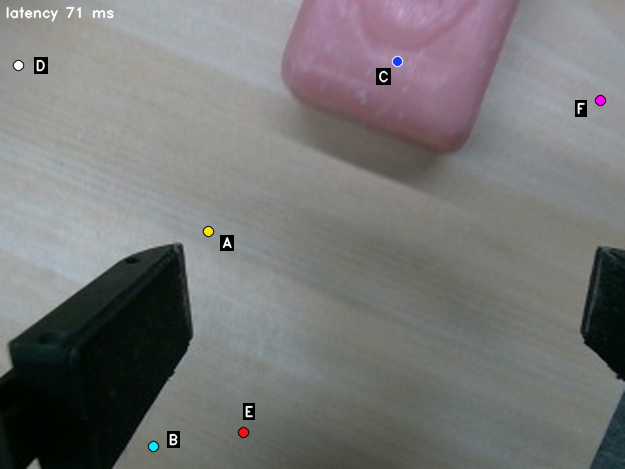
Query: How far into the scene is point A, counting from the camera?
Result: About 14.2 cm from the camera.
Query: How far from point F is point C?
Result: Somewhere around 7.1 cm.
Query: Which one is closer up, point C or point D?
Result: The closer one is point C.
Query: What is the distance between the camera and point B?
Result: It's roughly 14.8 cm from the lens.
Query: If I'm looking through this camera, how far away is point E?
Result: Somewhere near 14.4 cm.
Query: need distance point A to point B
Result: roughly 7.6 cm
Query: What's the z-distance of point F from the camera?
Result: It's about 12.4 cm away.
